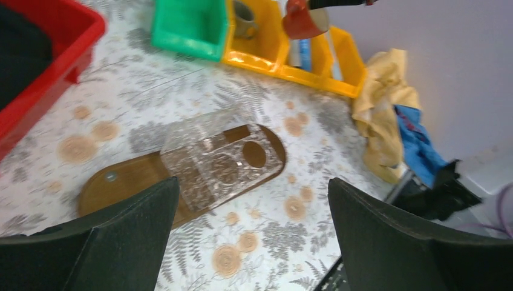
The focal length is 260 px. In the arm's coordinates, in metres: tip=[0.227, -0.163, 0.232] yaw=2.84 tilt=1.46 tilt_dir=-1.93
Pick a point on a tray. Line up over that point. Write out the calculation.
Tray: pixel (141, 171)
Going straight down, the gripper lands at: (174, 252)
Offset right in the image ≈ -0.060 m
Offset up in the image ≈ 0.084 m
Image right, in the arm's axes = (cos(yaw), sin(yaw)) = (cos(2.84), sin(2.84)) = (-0.955, 0.297)
Image up, in the arm's axes = (-sin(yaw), cos(yaw)) = (-0.297, -0.955)
Move = offset right · image right + offset up · image up = -0.060 · (-0.955, 0.297) + 0.084 · (-0.297, -0.955) = (0.032, -0.098) m
Goal = tip + move = (0.227, -0.163) + (0.032, -0.098) = (0.259, -0.261) m
Length of the move = √(0.032² + (-0.098)²) = 0.103 m
Lined up already (within 0.02 m)? 0.103 ≥ 0.02, so no
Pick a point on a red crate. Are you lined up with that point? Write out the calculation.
Red crate: pixel (70, 22)
Going straight down, the gripper lands at: (174, 252)
Offset right in the image ≈ -0.192 m
Offset up in the image ≈ 0.256 m
Image right, in the arm's axes = (cos(yaw), sin(yaw)) = (cos(2.84), sin(2.84)) = (-0.955, 0.297)
Image up, in the arm's axes = (-sin(yaw), cos(yaw)) = (-0.297, -0.955)
Move = offset right · image right + offset up · image up = -0.192 · (-0.955, 0.297) + 0.256 · (-0.297, -0.955) = (0.107, -0.302) m
Goal = tip + move = (0.227, -0.163) + (0.107, -0.302) = (0.334, -0.465) m
Length of the move = √(0.107² + (-0.302)²) = 0.320 m
Lined up (within 0.02 m)? 0.320 ≥ 0.02, so no
